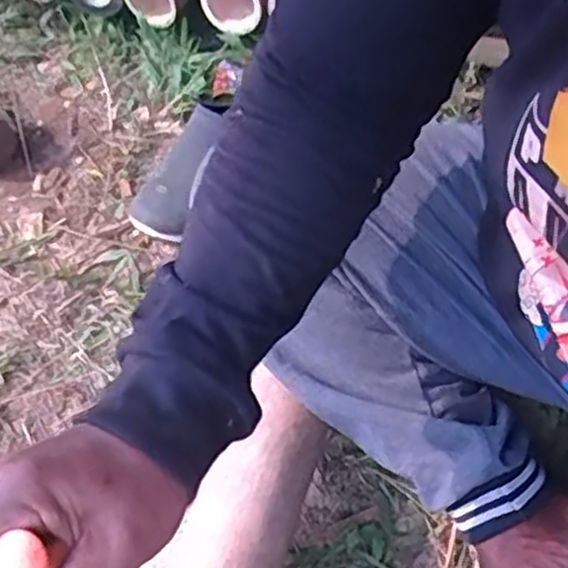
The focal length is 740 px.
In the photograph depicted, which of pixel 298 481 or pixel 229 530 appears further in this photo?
pixel 298 481

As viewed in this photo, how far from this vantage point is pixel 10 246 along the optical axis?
84.0 cm

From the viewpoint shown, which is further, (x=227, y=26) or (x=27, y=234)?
(x=227, y=26)

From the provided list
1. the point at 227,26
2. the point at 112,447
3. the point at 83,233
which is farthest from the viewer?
the point at 227,26

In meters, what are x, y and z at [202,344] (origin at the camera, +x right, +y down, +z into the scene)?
(-0.039, 0.029, 0.347)

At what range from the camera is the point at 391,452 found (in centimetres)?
57.4

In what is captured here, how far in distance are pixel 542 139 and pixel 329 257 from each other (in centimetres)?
14.6

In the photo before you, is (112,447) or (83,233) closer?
(112,447)

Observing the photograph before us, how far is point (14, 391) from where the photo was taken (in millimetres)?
717

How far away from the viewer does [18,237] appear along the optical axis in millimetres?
845

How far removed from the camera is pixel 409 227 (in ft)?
1.704

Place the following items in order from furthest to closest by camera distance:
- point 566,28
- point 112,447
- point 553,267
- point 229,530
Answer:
1. point 229,530
2. point 553,267
3. point 112,447
4. point 566,28

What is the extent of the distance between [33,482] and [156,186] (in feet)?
1.780

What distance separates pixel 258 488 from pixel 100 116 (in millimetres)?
615

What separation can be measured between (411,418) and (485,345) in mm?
79

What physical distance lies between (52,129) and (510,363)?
26.91 inches

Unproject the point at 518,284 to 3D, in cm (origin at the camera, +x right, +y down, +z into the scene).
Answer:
(12.9, 0.1, 40.4)

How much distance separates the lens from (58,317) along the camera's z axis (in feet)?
2.529

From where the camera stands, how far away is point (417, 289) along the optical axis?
52.5 centimetres

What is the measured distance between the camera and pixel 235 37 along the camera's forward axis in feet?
3.146

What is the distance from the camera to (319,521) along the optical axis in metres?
0.631

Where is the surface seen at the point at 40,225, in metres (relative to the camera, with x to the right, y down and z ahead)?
(-0.277, -0.065, 0.855)

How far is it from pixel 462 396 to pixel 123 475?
0.323 meters
